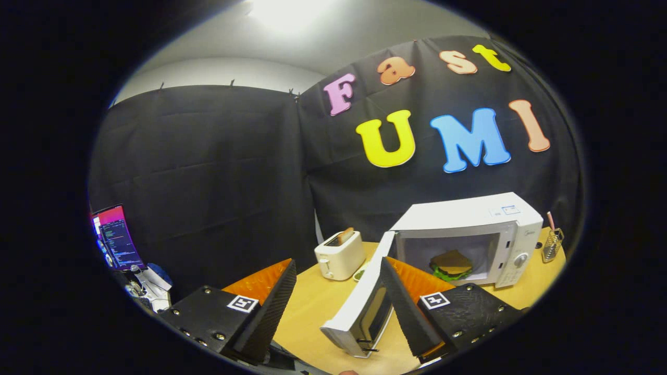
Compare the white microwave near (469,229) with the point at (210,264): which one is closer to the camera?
white microwave near (469,229)

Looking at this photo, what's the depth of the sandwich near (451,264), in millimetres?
358

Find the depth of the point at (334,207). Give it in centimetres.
104.3

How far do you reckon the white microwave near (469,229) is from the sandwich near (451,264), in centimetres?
14.6

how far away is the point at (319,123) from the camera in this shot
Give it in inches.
39.9

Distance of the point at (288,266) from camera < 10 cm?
No

